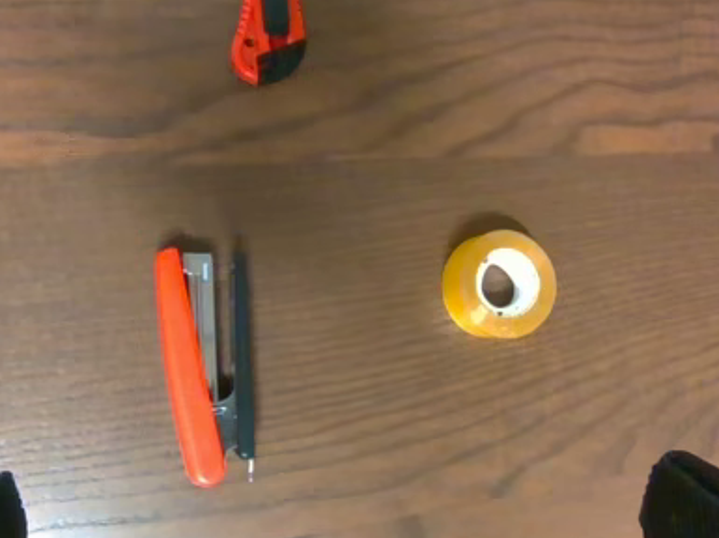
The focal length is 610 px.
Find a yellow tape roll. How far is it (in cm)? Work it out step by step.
Pixel: (507, 251)
Edge pixels: (443, 283), (555, 283)
Apparent span = 555 - 443 = 112 px
True span ≈ 5.8 cm
Distance = focal length · true span / apparent span = 610 · 5.8 / 112 = 31.6 cm
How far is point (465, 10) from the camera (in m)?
0.333
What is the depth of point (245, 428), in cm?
27.9
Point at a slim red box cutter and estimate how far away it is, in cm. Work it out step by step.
Pixel: (269, 34)
Edge pixels: (239, 23), (303, 23)
Apparent span = 303 - 239 = 64 px
True span ≈ 3.1 cm
Distance = focal length · true span / apparent span = 610 · 3.1 / 64 = 29.5 cm
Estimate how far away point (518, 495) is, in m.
0.316
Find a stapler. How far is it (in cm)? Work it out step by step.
Pixel: (211, 415)
Edge pixels: (201, 253), (213, 484)
Apparent span = √((213 - 201)² + (484 - 253)²) = 231 px
True span ≈ 10.3 cm
Distance = focal length · true span / apparent span = 610 · 10.3 / 231 = 27.2 cm
